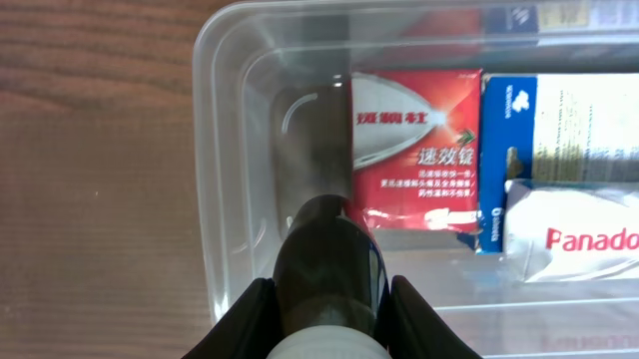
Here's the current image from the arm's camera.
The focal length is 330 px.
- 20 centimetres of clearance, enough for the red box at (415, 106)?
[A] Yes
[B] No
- [A]
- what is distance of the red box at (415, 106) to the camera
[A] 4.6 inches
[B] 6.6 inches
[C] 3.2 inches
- [B]
